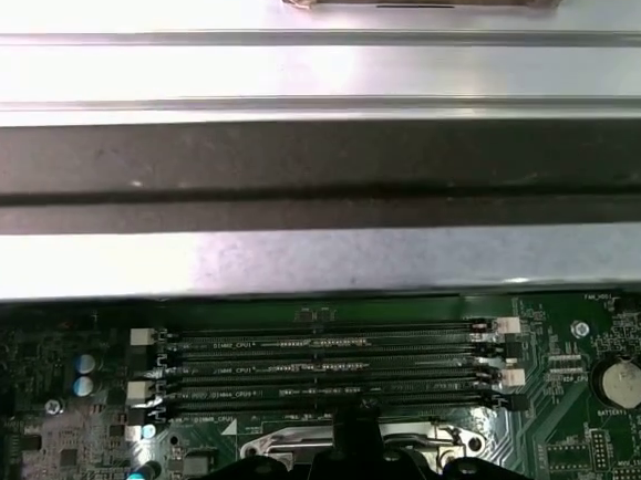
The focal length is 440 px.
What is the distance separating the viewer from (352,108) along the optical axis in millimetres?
244

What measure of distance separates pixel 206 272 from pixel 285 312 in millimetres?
150

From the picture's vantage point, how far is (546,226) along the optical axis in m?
0.047

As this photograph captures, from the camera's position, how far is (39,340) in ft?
0.622

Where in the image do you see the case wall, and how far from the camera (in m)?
[330,160], 0.047 m

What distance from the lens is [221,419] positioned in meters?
0.184

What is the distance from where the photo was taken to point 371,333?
0.191 meters

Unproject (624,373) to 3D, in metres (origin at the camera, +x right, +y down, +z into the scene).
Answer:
(0.133, 0.058, 0.185)

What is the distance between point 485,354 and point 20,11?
11.81 inches

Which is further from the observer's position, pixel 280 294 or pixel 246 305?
pixel 246 305

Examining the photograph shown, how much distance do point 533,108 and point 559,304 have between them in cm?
11.5

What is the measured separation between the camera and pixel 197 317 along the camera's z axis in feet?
0.627

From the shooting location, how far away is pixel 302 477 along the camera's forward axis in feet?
0.334

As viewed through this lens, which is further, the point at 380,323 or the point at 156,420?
the point at 380,323

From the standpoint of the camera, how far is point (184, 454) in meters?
0.181

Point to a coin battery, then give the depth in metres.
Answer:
(618, 384), 0.184 metres

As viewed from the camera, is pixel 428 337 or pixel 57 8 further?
pixel 57 8

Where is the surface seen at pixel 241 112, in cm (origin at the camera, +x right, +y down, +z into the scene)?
(-4.3, -7.0, 24.3)

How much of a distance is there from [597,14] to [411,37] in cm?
11.0
